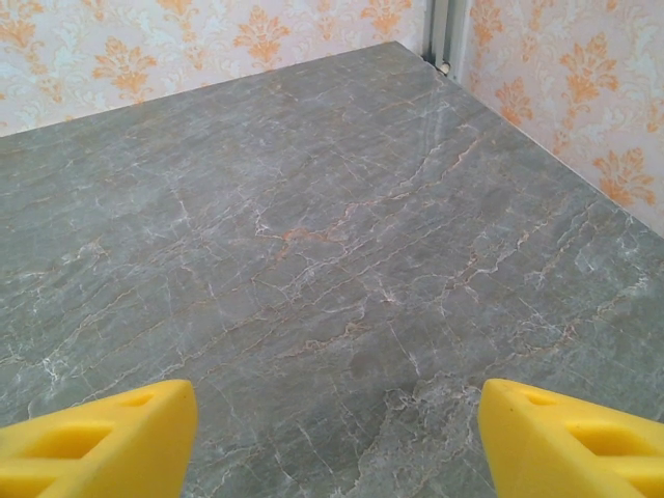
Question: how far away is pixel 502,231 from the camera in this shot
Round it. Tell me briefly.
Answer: The camera is separated from pixel 502,231 by 0.26 m.

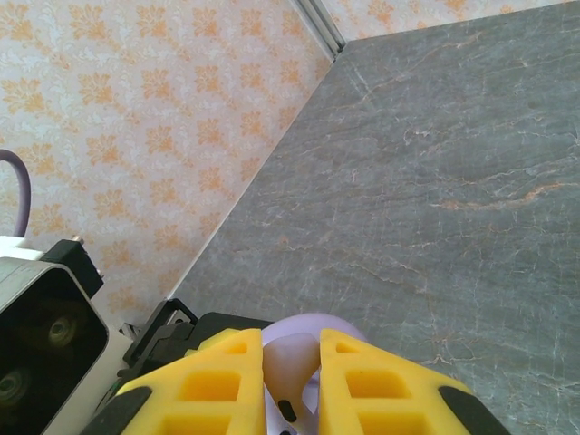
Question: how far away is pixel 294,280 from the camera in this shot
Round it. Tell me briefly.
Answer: The camera is separated from pixel 294,280 by 0.47 m.

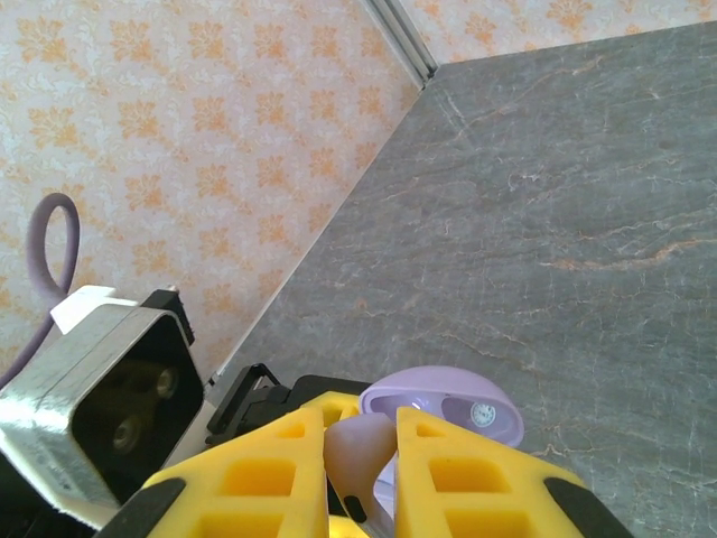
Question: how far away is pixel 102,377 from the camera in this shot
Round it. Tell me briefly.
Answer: The camera is separated from pixel 102,377 by 0.10 m.

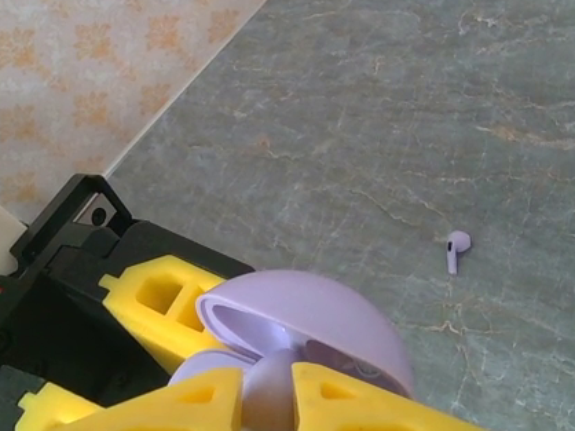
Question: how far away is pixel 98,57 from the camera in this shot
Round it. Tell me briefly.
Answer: The camera is separated from pixel 98,57 by 0.67 m.

